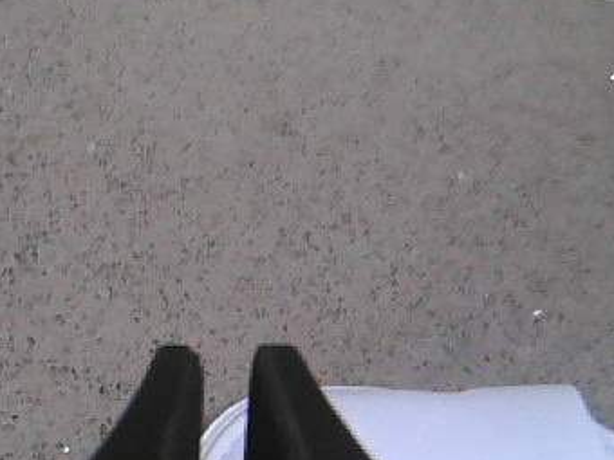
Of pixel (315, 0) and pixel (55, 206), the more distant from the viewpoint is pixel (315, 0).
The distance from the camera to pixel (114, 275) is 32.4 cm.
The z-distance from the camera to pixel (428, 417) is 28.6 cm.
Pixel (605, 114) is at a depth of 53.7 cm.
